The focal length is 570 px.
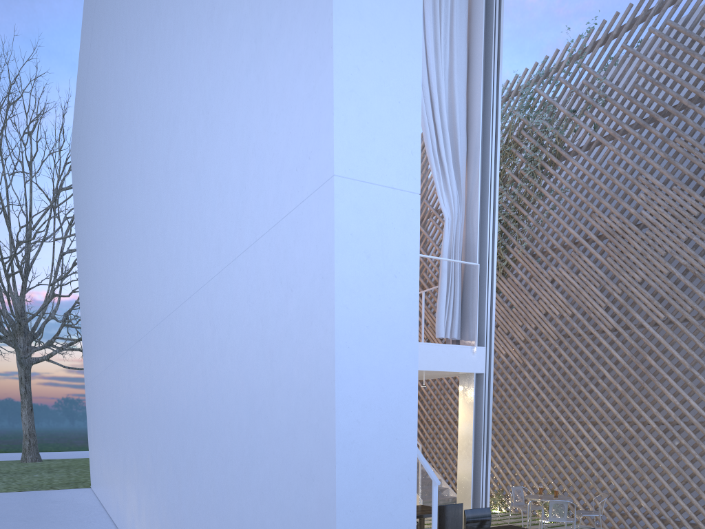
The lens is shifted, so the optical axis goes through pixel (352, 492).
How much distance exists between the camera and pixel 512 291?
550 cm

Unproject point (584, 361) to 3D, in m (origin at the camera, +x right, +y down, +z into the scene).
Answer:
(2.02, -1.14, 4.93)

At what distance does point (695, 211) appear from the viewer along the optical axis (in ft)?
13.5

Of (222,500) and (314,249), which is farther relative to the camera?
(222,500)

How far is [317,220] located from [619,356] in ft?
14.0

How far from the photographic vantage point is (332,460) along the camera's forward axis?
1.12 metres

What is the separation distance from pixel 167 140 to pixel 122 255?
1.52 metres

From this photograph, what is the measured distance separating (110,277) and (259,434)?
3.48m

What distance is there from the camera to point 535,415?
711cm

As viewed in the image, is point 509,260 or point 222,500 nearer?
point 222,500

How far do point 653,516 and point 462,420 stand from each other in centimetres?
197

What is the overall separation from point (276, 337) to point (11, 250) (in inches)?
547

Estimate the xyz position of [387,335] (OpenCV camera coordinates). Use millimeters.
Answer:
(69, -312, 1125)

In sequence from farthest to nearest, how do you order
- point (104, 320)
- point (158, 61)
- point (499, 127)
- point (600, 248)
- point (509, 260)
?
1. point (600, 248)
2. point (509, 260)
3. point (104, 320)
4. point (499, 127)
5. point (158, 61)

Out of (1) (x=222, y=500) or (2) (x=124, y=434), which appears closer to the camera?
(1) (x=222, y=500)

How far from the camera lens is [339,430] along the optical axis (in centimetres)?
110

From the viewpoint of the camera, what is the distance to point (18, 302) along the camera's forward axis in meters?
12.3

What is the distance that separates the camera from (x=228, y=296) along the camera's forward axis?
1656 mm

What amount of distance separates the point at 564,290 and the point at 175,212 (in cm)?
396

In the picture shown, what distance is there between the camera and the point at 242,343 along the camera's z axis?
1565 mm

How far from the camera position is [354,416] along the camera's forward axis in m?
1.11

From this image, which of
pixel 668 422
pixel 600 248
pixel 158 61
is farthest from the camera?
pixel 600 248

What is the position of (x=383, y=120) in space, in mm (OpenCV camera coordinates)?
(58, -701, 1069)
